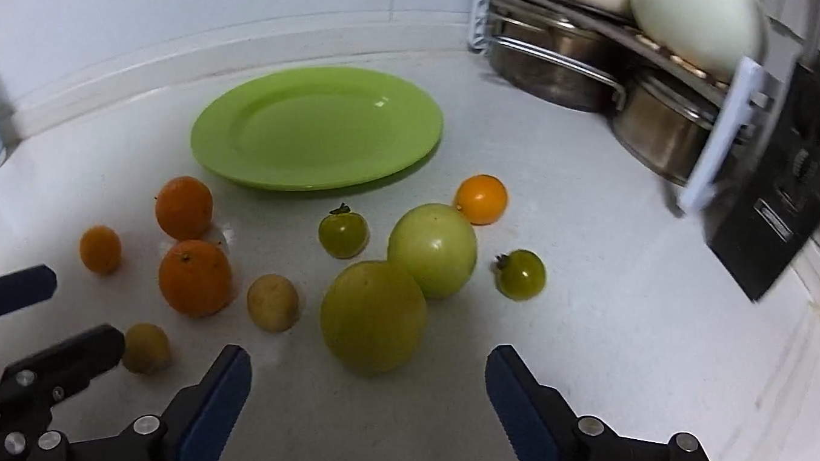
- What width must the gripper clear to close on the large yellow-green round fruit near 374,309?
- 4.8 centimeters
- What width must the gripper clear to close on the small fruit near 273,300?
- 2.7 centimeters
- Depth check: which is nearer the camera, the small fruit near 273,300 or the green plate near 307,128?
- the small fruit
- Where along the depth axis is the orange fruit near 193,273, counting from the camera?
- 17.5 centimeters
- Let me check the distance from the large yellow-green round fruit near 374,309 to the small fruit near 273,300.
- 5.5 centimeters
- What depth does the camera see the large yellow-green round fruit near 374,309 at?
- 15.2 centimeters
